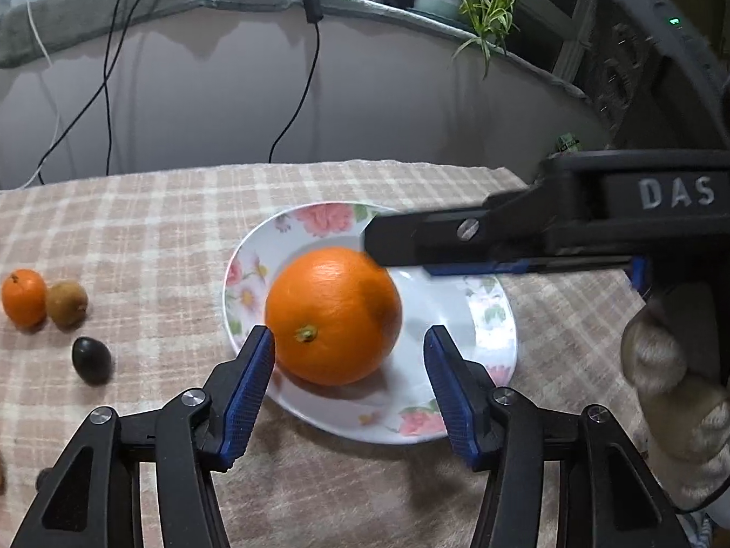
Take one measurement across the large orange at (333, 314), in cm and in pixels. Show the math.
Actual size ~ 5.9 cm
Endpoints: (315, 250), (352, 382)
Size in the image = sqrt((352 - 315)**2 + (382 - 250)**2) = 137 px
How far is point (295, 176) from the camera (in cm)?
32.6
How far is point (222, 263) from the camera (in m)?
0.219
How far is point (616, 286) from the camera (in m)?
0.316
